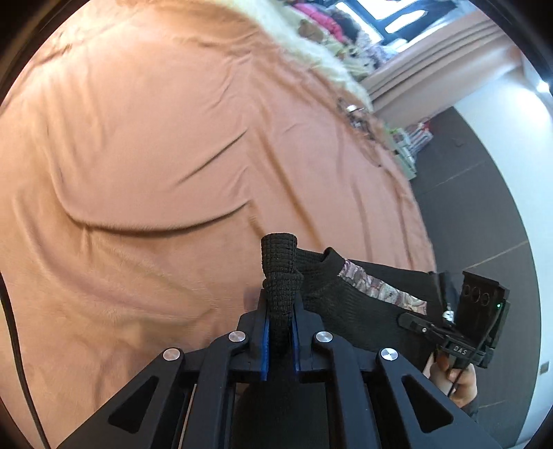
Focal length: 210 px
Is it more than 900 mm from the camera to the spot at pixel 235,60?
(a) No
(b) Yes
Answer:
(a)
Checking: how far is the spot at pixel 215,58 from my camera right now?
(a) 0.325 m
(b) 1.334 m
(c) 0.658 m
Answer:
(a)
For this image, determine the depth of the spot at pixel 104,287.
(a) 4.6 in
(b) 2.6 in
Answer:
(a)
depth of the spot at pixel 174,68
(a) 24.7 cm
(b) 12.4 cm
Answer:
(a)
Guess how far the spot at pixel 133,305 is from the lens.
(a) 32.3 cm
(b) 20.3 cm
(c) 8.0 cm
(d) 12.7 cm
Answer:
(d)
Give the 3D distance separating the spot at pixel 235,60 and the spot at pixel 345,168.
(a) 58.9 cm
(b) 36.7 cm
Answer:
(b)
